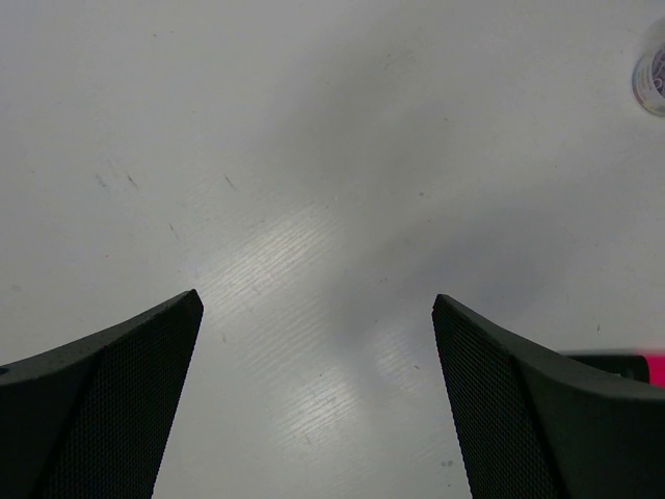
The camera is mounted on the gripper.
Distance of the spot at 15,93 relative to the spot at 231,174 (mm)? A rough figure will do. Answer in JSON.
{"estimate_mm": 213}

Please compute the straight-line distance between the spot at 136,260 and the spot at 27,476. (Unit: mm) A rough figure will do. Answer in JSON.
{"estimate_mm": 308}

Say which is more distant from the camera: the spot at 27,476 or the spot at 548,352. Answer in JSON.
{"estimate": "spot at 548,352"}

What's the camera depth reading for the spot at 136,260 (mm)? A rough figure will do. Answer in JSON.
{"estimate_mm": 352}

